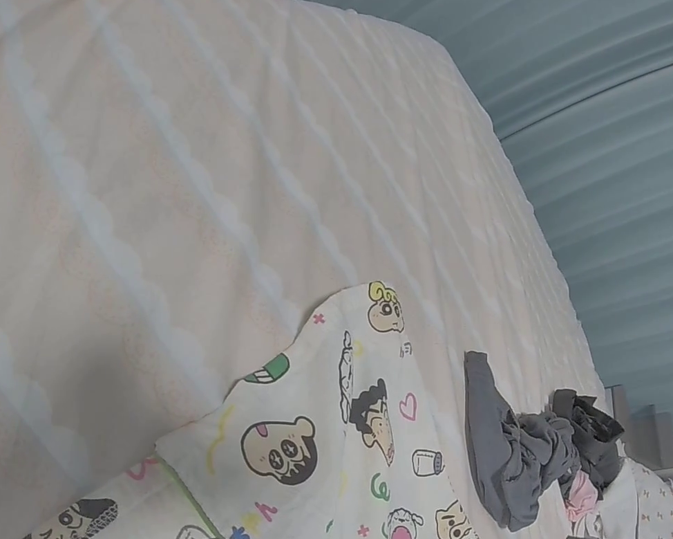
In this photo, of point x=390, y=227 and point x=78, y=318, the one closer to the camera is point x=78, y=318.
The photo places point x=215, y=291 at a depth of 21.3 cm.
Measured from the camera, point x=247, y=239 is 24.5 cm away.
